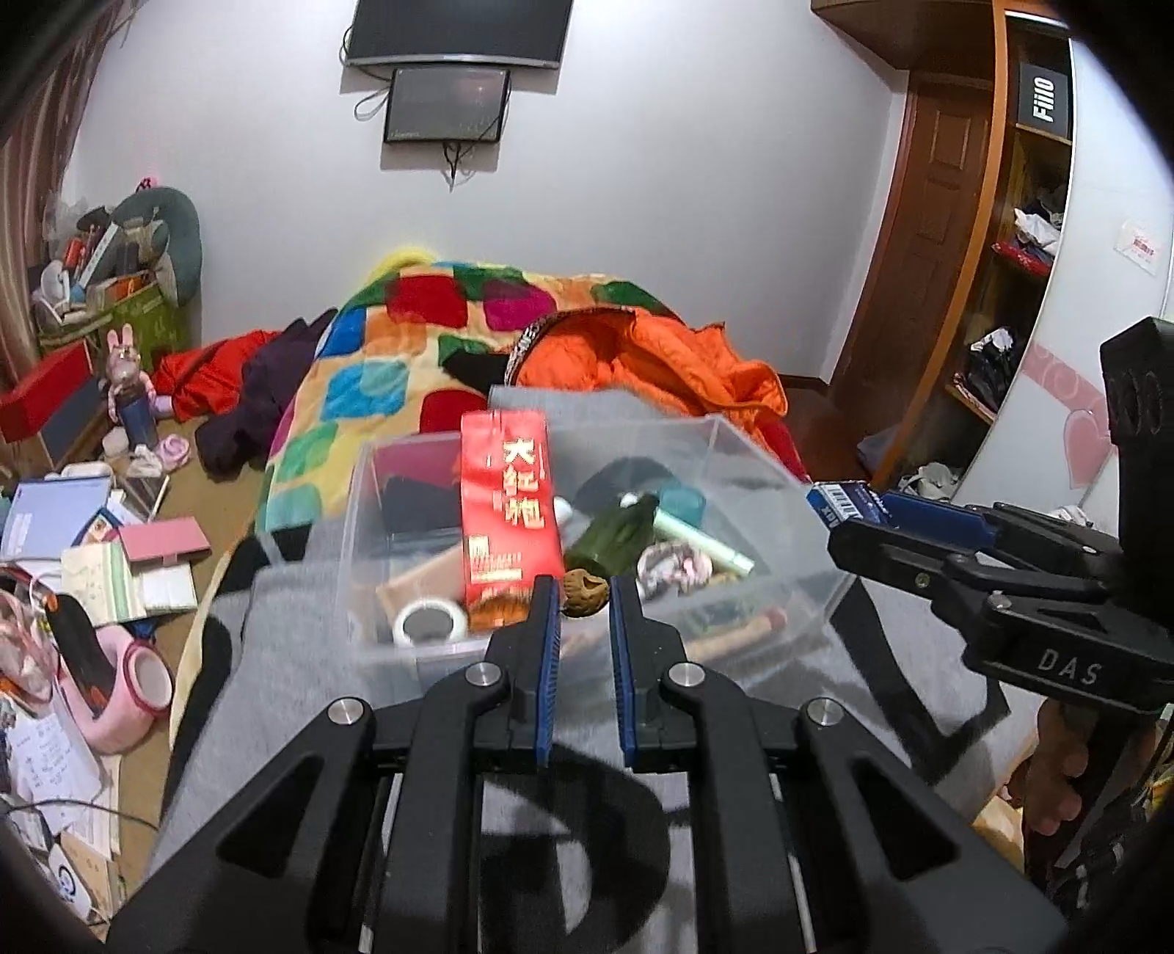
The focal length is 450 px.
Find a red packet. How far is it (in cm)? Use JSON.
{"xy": [509, 505], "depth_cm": 25.7}
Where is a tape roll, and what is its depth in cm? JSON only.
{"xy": [430, 624], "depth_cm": 20.7}
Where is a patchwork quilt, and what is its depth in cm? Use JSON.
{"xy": [382, 352], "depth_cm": 64.6}
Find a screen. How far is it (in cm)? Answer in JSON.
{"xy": [447, 106], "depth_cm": 106.2}
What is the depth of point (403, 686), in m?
0.153
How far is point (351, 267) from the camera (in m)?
1.384
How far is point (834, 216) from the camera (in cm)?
174.9
